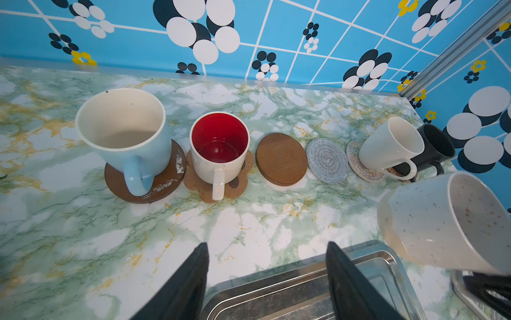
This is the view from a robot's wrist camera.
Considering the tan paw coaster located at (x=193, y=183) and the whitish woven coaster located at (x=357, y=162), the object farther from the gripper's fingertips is the whitish woven coaster.
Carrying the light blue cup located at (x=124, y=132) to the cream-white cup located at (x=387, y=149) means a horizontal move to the right in the frame.
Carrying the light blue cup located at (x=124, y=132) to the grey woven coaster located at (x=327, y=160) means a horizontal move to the right in the frame.
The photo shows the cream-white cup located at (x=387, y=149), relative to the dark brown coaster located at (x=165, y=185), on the right.
